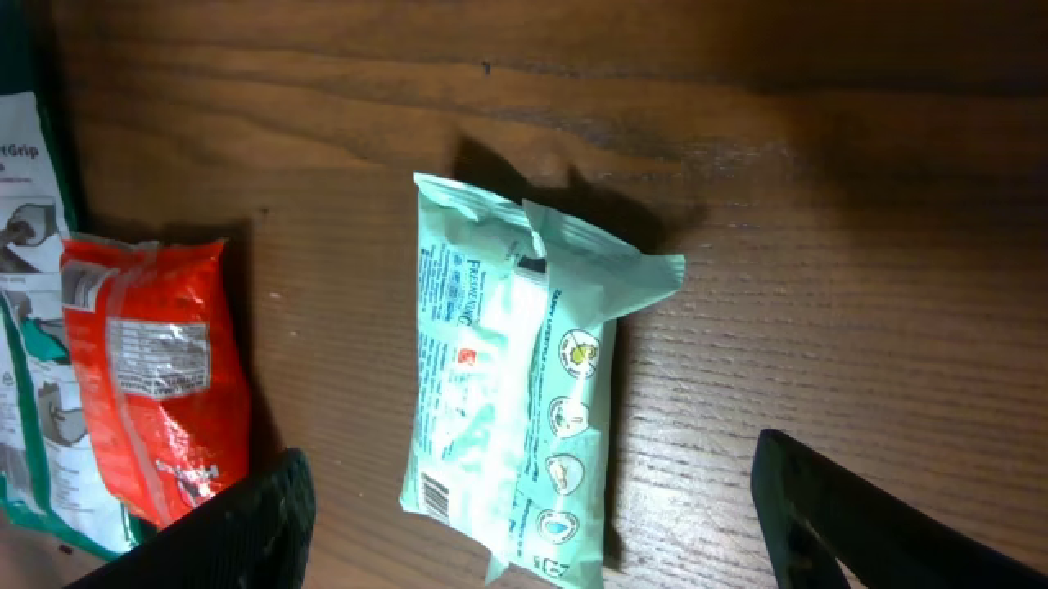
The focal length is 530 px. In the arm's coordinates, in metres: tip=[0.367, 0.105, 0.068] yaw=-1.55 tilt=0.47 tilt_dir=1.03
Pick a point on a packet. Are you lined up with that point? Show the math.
Packet: at (533, 280)
Where the gripper would land: (590, 397)
Offset right in the image: about -0.018 m
Offset up in the image: about 0.028 m
Image right, in the arm's axes = (cos(yaw), sin(yaw)) = (cos(-1.55), sin(-1.55)) = (0.021, -1.000)
Image up, in the arm's axes = (-sin(yaw), cos(yaw)) = (1.000, 0.021)
Move = offset right * image right + offset up * image up = -0.018 * (0.021, -1.000) + 0.028 * (1.000, 0.021) = (0.028, 0.019) m
Target = tip + move = (0.367, 0.105) + (0.028, 0.019) = (0.395, 0.124) m
Length of the move = sqrt(0.028^2 + 0.019^2) = 0.034 m
Lined up (within 0.02 m)? 0.034 >= 0.02, so no
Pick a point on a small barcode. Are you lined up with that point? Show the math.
Small barcode: at (85, 275)
Where the gripper would land: (590, 397)
Offset right in the image: about -0.230 m
Offset up in the image: about 0.016 m
Image right, in the arm's axes = (cos(yaw), sin(yaw)) = (cos(-1.55), sin(-1.55)) = (0.021, -1.000)
Image up, in the arm's axes = (-sin(yaw), cos(yaw)) = (1.000, 0.021)
Move = offset right * image right + offset up * image up = -0.230 * (0.021, -1.000) + 0.016 * (1.000, 0.021) = (0.011, 0.230) m
Target = tip + move = (0.367, 0.105) + (0.011, 0.230) = (0.378, 0.335) m
Length of the move = sqrt(0.011^2 + 0.230^2) = 0.230 m
Lined up (within 0.02 m)? 0.230 >= 0.02, so no
